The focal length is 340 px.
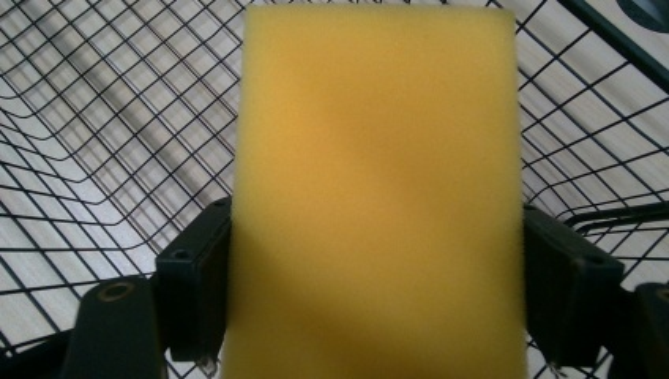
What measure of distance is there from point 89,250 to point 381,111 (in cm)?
13.8

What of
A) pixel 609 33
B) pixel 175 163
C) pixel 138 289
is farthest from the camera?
pixel 175 163

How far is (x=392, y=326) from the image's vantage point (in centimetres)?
7.4

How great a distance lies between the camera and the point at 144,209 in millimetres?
149

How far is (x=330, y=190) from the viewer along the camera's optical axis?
7.5cm

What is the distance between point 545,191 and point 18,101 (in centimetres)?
24.2

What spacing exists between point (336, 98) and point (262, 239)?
0.115 ft

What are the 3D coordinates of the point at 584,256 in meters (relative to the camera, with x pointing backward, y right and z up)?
(-0.064, 0.047, -0.013)

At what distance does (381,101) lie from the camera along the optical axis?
76 millimetres

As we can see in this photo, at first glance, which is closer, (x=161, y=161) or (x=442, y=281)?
(x=442, y=281)

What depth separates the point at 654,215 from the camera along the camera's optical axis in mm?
113

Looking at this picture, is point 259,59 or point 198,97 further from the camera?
point 198,97

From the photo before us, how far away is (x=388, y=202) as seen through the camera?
0.075m

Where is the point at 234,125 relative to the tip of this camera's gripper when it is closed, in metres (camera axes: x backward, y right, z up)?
(-0.042, -0.054, 0.035)

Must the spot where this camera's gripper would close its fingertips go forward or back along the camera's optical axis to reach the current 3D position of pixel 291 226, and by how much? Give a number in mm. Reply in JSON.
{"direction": "back", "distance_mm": 37}

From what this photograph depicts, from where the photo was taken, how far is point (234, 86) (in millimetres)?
158

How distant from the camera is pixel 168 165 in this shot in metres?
0.152

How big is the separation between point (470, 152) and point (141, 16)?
168 mm

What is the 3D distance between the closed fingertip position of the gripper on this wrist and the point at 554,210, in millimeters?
96

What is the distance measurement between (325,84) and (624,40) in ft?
0.250

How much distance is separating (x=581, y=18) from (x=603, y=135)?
3.56 inches

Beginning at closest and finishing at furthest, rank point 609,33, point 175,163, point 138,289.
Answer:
1. point 138,289
2. point 609,33
3. point 175,163

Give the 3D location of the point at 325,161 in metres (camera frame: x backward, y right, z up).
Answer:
(-0.076, -0.002, 0.006)

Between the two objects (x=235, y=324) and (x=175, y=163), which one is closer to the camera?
(x=235, y=324)

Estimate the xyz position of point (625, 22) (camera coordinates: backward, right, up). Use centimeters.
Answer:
(-17.0, 14.5, 8.3)

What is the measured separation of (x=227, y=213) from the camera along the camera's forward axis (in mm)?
83

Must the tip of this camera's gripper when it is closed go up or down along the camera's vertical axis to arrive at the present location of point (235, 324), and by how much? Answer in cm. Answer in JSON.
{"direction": "down", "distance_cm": 2.3}
